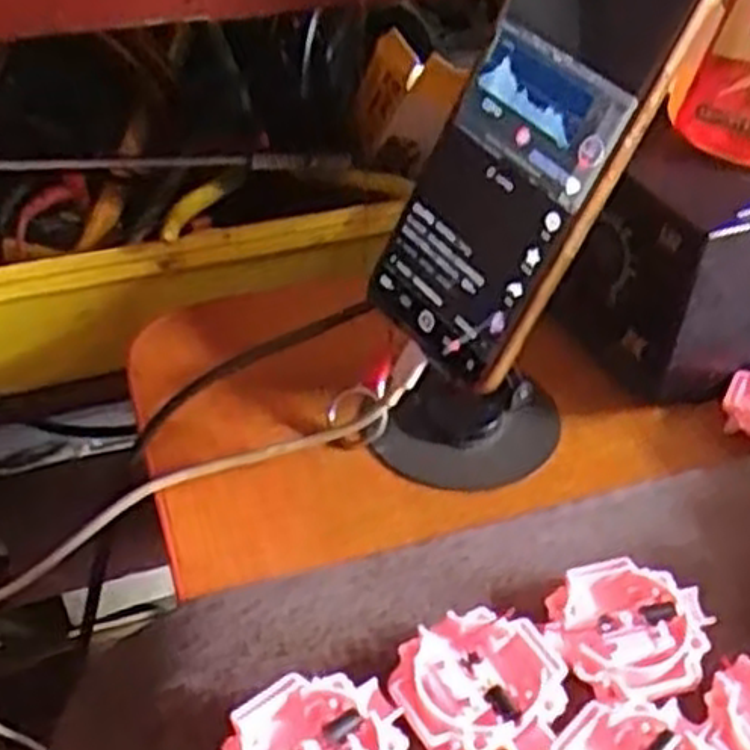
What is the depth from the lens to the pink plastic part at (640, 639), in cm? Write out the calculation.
Edges: (547, 622), (713, 621)
Actual size across the view ≈ 5.6 cm
Size in pixels = √((713 − 547)² + (622 − 621)²) = 166 px
Focal length ≈ 1050 px
Depth = focal length × actual size / size in pixels = 1050 × 5.6 / 166 = 35.4 cm
